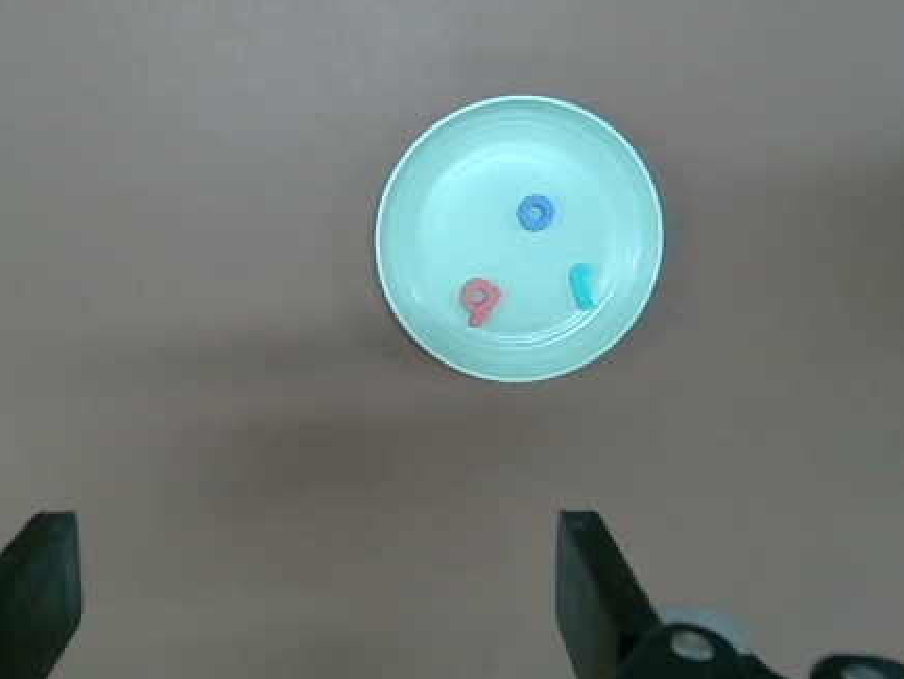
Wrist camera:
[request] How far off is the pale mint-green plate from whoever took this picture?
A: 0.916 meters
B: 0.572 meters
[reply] B
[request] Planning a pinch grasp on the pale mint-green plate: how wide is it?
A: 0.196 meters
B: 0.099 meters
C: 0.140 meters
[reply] A
